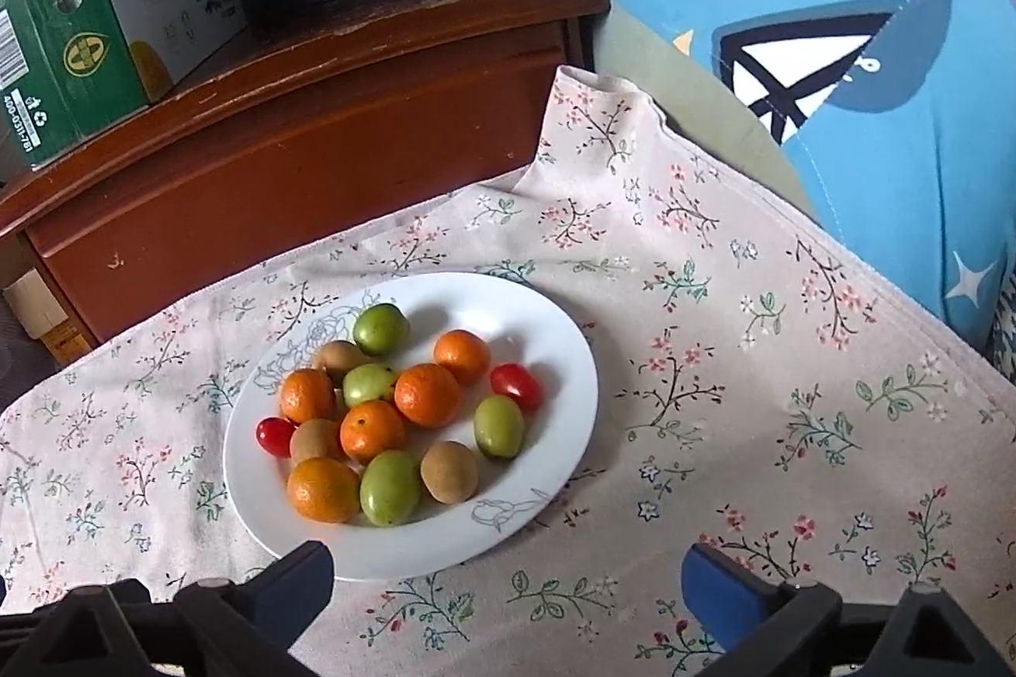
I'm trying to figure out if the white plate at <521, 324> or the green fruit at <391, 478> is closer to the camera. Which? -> It's the green fruit.
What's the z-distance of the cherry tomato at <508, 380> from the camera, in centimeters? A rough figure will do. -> Close to 29 cm.
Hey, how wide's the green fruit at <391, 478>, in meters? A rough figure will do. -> Maybe 0.03 m.
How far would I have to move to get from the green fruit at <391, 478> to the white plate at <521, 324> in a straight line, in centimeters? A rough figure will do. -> The distance is about 12 cm.
